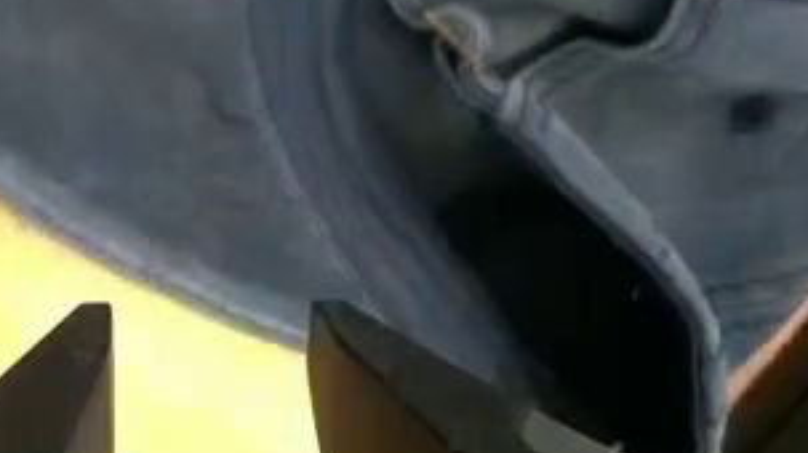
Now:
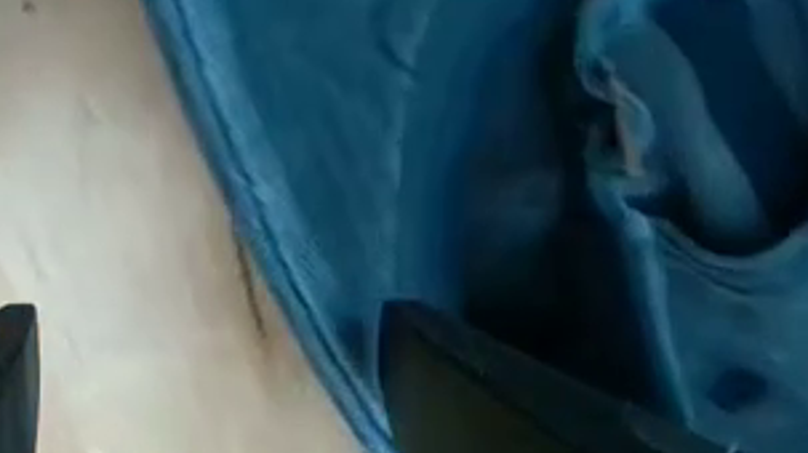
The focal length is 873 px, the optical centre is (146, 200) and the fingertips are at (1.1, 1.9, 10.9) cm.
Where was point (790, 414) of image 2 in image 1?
out of view
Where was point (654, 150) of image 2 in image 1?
[502, 19]
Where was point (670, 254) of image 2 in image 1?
[600, 65]
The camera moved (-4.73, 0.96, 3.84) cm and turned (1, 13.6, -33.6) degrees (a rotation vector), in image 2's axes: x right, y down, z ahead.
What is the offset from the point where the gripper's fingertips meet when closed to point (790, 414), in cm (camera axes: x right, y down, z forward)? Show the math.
Same point in image 1: out of view, so can't triangulate
Depth by eye ≈ 17.3 cm
Right of the camera ≈ 13.0 cm
Down from the camera ≈ 4.3 cm
Offset = (right, down, depth) - fingertips = (13.0, 4.3, 17.3) - (1.1, 1.9, 10.9) = (11.9, 2.4, 6.4) cm
Would the fingertips close on that exact spot? no
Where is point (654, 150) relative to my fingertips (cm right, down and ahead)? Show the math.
Same point in image 1: (502, 19)
Lens distortion: small
Without the rotation = (502, 19) rotated by (-1, -13.6, 33.6) degrees = (320, 200)
Shift in x = 320 - 654 = -334 px
Pixels from centre = 320 - 146 = 174 px
Depth = (focal length × move right - pixels from centre × move ahead) / shift = (873 × (-4.73) - 174 × 3.84) / (-334) = (-4129.29 - 668.16) / (-334) = -4797.45 / (-334) = 14.4 cm
Right of the camera = (x - centre x) × depth / focal length = (654 - 146) × 14.4 / 873 = 8.4 cm
Down from the camera = (y - centre y) × depth / focal length = (150 - 200) × 14.4 / 873 = -0.8 cm
Offset = (right, down, depth) - fingertips = (8.4, -0.8, 14.4) - (1.1, 1.9, 10.9) = (7.3, -2.7, 3.5) cm
Would the fingertips close on that exact spot? no
